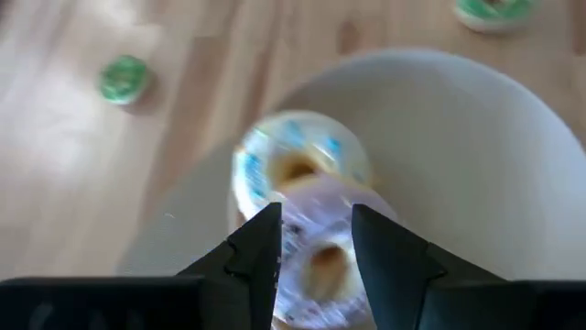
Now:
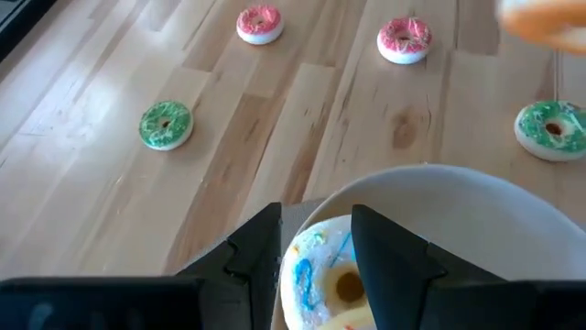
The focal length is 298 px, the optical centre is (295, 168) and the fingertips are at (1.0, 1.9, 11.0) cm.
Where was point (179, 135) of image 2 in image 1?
[137, 85]
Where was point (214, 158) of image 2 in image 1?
[173, 101]
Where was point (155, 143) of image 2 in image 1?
[117, 97]
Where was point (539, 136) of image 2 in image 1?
[479, 9]
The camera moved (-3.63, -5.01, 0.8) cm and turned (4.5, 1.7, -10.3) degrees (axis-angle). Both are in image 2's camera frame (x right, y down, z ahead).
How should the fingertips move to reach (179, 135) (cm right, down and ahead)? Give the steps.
In image 1: (137, 85)
Lens distortion: small
With the camera's turn undone = (137, 85) rotated by (-4.5, -1.7, 10.3) degrees = (145, 81)
Parallax in y = 81 - 135 = -54 px
Pixels from centre = 81 - 168 = -87 px
Depth = (focal length * move down - pixels from centre * move ahead) / parallax = (298 * (-5.01) - (-87) * 0.8) / (-54) = (-1492.98 - (-69.6)) / (-54) = -1423.38 / (-54) = 26.4 cm
Right of the camera = (x - centre x) * depth / focal length = (179 - 295) * 26.4 / 298 = -10.3 cm
Down from the camera = (y - centre y) * depth / focal length = (135 - 168) * 26.4 / 298 = -2.9 cm
Offset = (right, down, depth) - fingertips = (-10.3, -2.9, 26.4) - (1.0, 1.9, 11.0) = (-11.3, -4.8, 15.4) cm
Between the fingers? no
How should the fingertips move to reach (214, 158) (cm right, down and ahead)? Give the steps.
In image 1: (173, 101)
Lens distortion: small
With the camera's turn undone = (173, 101) rotated by (-4.5, -1.7, 10.3) degrees = (177, 103)
Parallax in y = 103 - 158 = -55 px
Pixels from centre = 103 - 168 = -65 px
Depth = (focal length * move down - pixels from centre * move ahead) / parallax = (298 * (-5.01) - (-65) * 0.8) / (-55) = (-1492.98 - (-52)) / (-55) = -1440.98 / (-55) = 26.2 cm
Right of the camera = (x - centre x) * depth / focal length = (214 - 295) * 26.2 / 298 = -7.1 cm
Down from the camera = (y - centre y) * depth / focal length = (158 - 168) * 26.2 / 298 = -0.9 cm
Offset = (right, down, depth) - fingertips = (-7.1, -0.9, 26.2) - (1.0, 1.9, 11.0) = (-8.1, -2.8, 15.2) cm
Between the fingers? no
